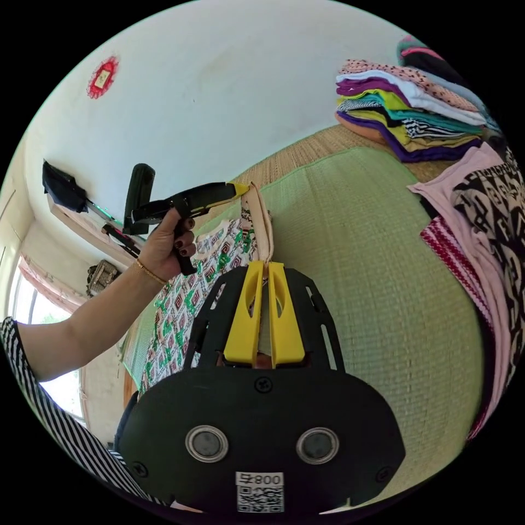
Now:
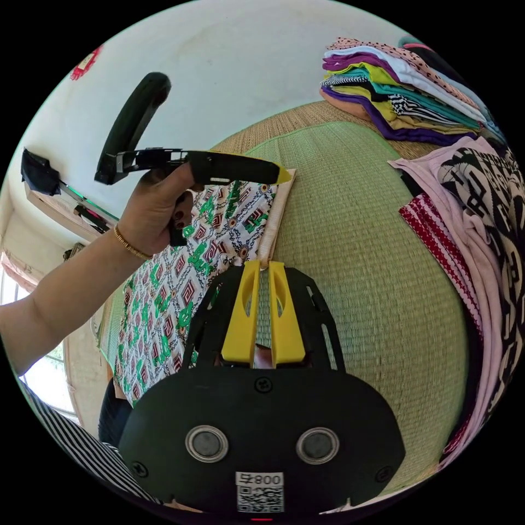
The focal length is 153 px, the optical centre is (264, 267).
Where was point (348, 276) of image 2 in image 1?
[381, 295]
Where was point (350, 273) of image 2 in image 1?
[383, 292]
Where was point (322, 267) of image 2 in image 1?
[360, 288]
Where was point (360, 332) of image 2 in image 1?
[394, 340]
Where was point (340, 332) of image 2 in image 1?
[374, 341]
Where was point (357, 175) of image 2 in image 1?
[382, 202]
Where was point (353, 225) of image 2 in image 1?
[382, 249]
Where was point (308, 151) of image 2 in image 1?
[336, 181]
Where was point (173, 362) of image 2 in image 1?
hidden
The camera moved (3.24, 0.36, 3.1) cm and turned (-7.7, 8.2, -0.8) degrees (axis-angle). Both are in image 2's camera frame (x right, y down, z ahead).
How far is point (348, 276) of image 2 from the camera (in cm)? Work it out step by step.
Same point in image 1: (381, 295)
Lens distortion: too large to triangulate
Estimated depth ≈ 14.8 cm
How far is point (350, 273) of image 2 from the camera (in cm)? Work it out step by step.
Same point in image 1: (383, 292)
Lens distortion: too large to triangulate
Estimated depth ≈ 14.7 cm
